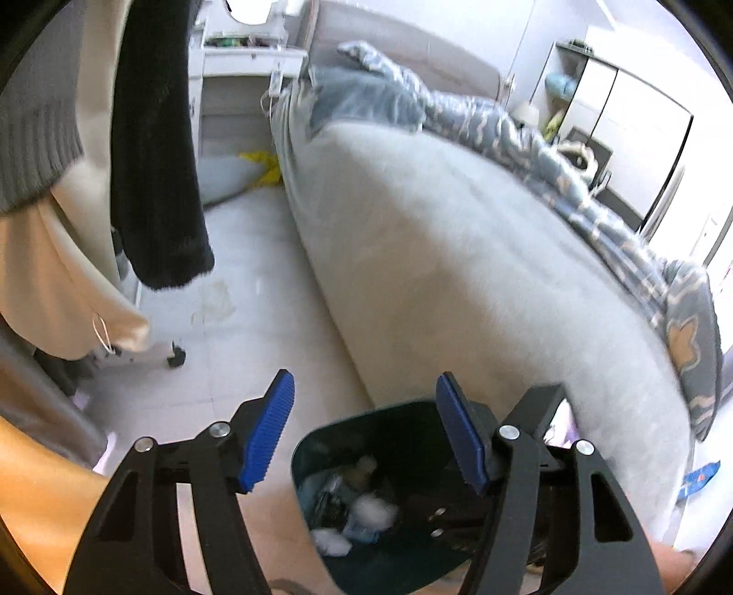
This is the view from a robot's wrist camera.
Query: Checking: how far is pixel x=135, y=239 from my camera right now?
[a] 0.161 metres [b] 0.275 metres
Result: b
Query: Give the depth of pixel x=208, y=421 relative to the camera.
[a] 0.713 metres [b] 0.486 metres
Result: b
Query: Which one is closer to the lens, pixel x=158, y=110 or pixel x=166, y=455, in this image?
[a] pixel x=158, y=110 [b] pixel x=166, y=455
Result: b
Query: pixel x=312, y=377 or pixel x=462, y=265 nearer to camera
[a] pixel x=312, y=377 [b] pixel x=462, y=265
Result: b
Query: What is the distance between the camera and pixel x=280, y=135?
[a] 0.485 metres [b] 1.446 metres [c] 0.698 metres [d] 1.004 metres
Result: d
